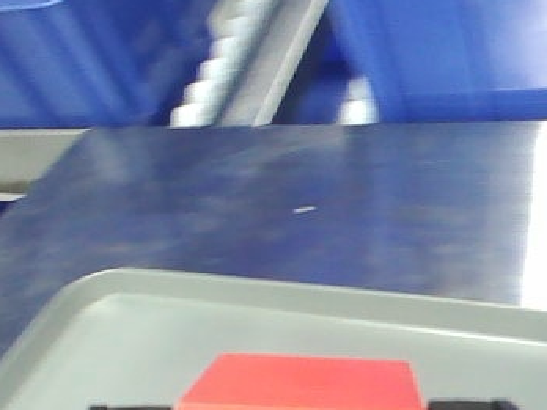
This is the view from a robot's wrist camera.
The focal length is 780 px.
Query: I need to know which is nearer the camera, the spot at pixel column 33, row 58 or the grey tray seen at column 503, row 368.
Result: the grey tray seen at column 503, row 368
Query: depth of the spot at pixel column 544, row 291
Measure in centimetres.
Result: 40.4 centimetres
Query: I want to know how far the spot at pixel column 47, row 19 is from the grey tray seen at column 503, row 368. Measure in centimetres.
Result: 45.7 centimetres
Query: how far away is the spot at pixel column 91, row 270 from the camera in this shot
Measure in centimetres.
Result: 53.4 centimetres
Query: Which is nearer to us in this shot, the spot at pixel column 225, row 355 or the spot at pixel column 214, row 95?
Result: the spot at pixel column 225, row 355
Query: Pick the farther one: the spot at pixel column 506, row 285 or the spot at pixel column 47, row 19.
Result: the spot at pixel column 47, row 19
